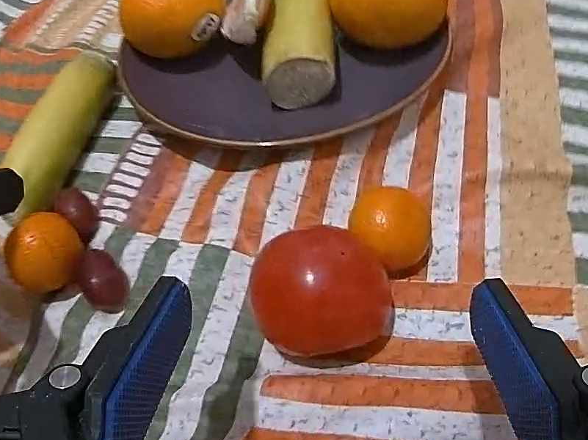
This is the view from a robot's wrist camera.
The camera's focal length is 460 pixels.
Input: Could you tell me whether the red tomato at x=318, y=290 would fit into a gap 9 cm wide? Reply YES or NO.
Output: YES
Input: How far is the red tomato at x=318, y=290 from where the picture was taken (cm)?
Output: 14.0 cm
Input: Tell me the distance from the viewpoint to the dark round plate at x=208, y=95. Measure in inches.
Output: 9.3 in
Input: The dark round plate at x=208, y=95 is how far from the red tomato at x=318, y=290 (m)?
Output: 0.138 m
